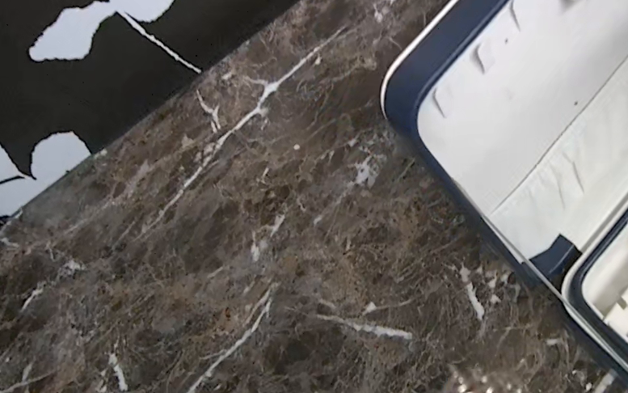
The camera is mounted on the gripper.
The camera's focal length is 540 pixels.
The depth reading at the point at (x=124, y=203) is 0.637 m.
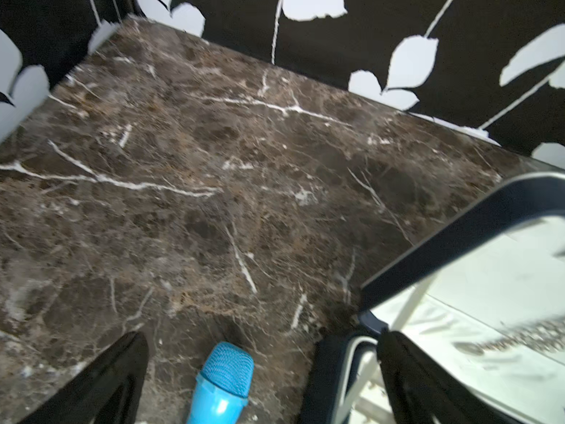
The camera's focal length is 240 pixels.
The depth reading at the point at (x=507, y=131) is 0.514 m.
